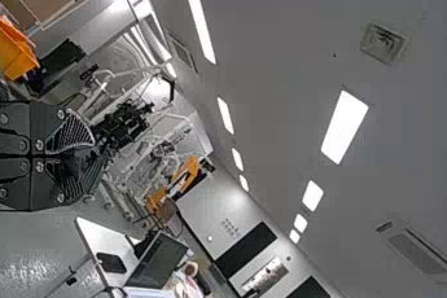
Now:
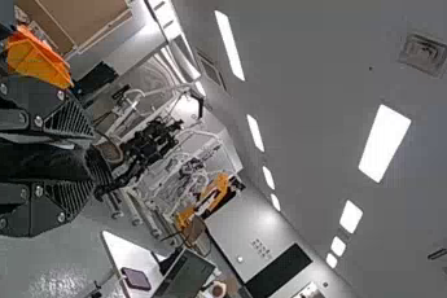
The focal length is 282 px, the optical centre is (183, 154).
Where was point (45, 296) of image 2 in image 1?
[17, 283]
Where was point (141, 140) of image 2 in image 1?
[112, 123]
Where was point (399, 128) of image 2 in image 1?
[358, 114]
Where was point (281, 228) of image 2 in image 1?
[249, 208]
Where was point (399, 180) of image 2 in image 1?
[356, 162]
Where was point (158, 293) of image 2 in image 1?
[134, 275]
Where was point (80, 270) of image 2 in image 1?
[53, 256]
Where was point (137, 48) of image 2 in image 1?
[106, 26]
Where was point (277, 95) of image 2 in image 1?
[247, 79]
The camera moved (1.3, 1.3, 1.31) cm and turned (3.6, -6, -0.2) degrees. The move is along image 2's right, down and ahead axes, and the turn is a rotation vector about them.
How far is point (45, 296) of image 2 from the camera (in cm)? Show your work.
In image 1: (17, 283)
Lens distortion: small
Without the rotation = (17, 283) rotated by (-3.6, 6, 0.2) degrees = (50, 297)
Shift in x = 50 - 45 = 5 px, too small to triangulate
Depth by eye ≈ 168.2 cm
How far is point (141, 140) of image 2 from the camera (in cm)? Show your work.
In image 1: (112, 123)
Lens distortion: small
Without the rotation = (112, 123) rotated by (-3.6, 6, 0.2) degrees = (143, 141)
Shift in x = 143 - 141 = 2 px, too small to triangulate
Depth by eye ≈ 323.8 cm
